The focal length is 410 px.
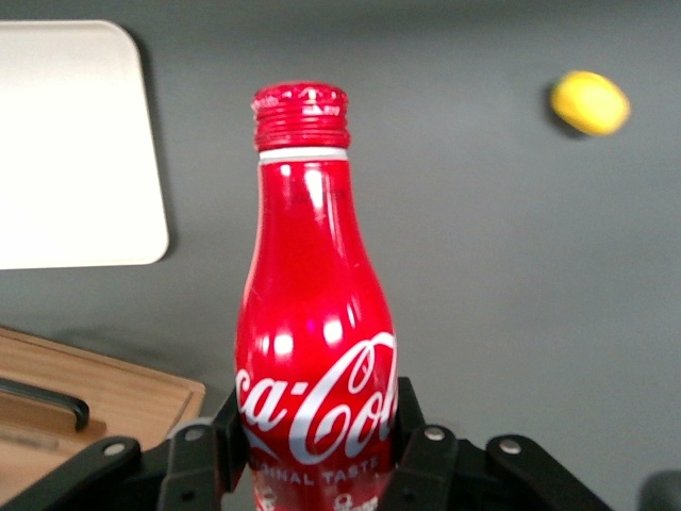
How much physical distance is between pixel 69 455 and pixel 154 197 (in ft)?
0.934

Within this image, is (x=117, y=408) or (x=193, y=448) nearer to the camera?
(x=193, y=448)

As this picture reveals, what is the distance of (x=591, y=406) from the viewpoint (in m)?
0.609

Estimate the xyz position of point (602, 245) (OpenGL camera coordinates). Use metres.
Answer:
(0.336, 0.014, -0.531)

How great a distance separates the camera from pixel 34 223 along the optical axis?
18.98 inches

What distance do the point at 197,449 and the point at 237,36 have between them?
0.445m

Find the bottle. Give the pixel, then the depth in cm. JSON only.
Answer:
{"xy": [314, 309], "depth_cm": 11.4}

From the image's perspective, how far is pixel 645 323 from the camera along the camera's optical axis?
57.1 cm

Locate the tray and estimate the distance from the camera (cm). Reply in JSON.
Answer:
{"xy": [75, 144], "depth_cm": 45.8}

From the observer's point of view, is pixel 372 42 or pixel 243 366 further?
pixel 372 42

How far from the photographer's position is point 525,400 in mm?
599

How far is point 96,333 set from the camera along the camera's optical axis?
53.2cm

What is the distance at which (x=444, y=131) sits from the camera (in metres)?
0.477

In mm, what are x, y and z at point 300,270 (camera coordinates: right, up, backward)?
(-13, -4, -115)

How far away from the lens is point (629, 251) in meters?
0.536

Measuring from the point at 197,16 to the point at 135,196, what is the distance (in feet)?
0.688

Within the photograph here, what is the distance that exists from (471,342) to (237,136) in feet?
1.322

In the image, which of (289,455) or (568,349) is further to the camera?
(568,349)

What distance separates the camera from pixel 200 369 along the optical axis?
555mm
